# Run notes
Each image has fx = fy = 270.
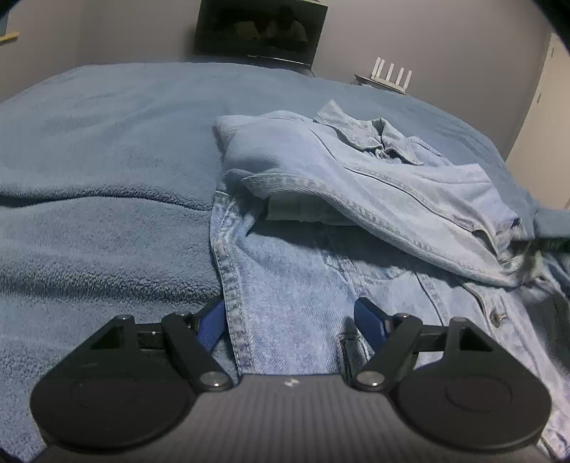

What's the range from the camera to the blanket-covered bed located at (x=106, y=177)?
about 178 mm
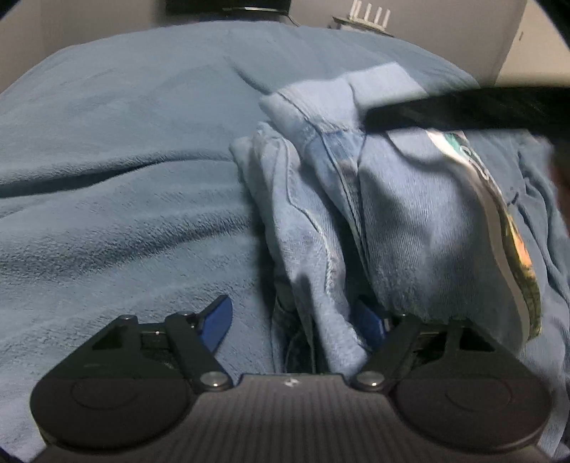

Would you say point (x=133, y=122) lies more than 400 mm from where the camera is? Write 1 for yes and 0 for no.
0
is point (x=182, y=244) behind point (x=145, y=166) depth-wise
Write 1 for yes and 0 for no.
0
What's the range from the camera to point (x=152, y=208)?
about 173 mm
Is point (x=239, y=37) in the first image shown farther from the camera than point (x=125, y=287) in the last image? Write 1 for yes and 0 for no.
1
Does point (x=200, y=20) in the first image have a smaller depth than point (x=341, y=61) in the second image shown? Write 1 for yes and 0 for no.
0
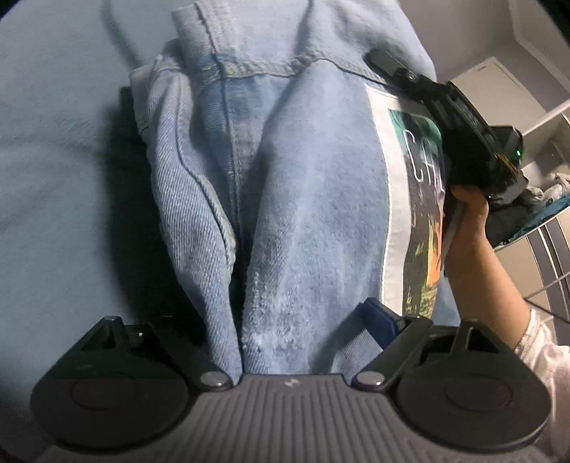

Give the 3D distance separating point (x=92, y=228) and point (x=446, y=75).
about 3146 mm
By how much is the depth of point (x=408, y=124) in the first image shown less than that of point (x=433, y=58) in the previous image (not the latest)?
121 mm
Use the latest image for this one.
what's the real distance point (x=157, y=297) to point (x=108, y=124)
about 136 mm
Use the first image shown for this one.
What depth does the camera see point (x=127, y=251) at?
about 148 mm
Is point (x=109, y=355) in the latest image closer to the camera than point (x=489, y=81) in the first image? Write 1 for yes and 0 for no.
1
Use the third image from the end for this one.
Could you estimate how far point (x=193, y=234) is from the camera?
about 186 mm
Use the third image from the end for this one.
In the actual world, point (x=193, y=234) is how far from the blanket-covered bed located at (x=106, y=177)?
about 94 mm
